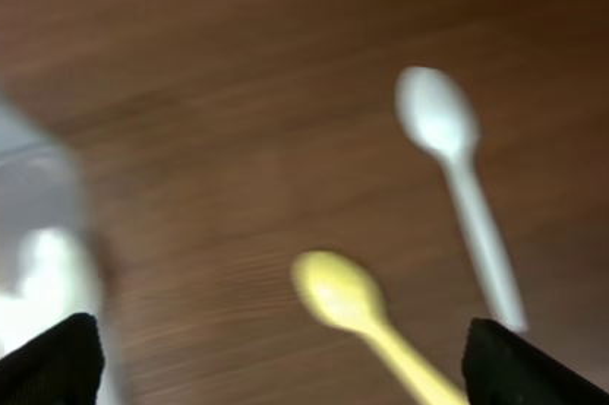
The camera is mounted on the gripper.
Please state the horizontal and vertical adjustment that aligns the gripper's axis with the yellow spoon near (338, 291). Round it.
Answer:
3 cm to the right, 11 cm down
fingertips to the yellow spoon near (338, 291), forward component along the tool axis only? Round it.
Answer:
15 cm
